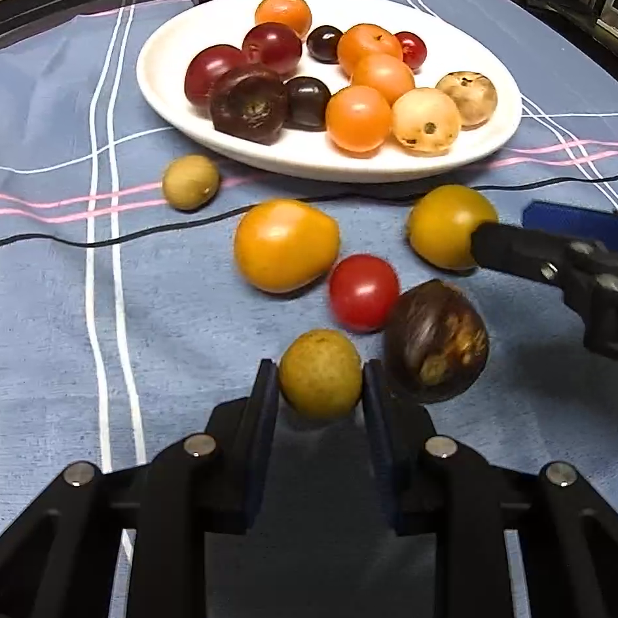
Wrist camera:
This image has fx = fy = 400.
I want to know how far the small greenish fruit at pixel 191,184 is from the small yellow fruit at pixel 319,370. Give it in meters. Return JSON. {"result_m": 0.111}
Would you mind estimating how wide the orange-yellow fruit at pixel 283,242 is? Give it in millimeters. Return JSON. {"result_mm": 41}
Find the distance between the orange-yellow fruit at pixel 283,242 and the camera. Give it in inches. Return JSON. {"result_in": 5.8}
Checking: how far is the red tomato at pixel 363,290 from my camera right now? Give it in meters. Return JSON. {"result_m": 0.148}
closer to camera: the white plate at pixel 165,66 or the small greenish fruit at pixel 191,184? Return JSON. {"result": "small greenish fruit"}
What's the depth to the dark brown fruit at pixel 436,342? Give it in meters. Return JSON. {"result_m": 0.127}
